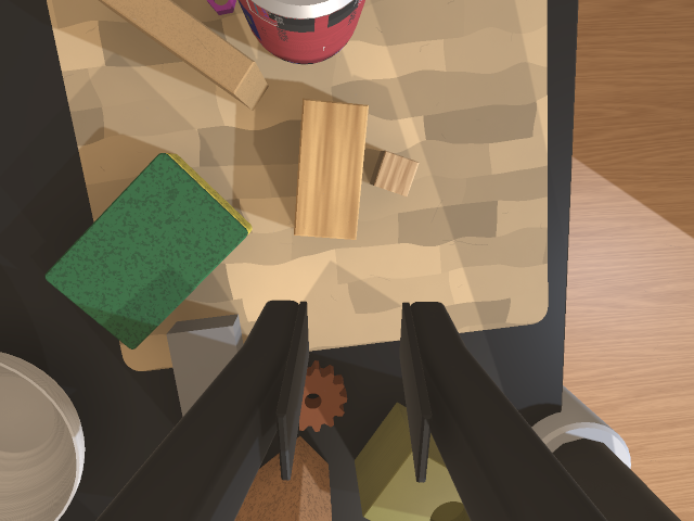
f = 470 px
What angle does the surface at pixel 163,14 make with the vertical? 90 degrees.
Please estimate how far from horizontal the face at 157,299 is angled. 0 degrees.
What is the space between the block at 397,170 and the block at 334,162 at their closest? 0.9 cm.
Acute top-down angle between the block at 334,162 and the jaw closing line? 85 degrees.
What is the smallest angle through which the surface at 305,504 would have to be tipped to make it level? 90 degrees.
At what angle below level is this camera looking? 77 degrees.
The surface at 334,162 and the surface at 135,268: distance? 14.5 cm.
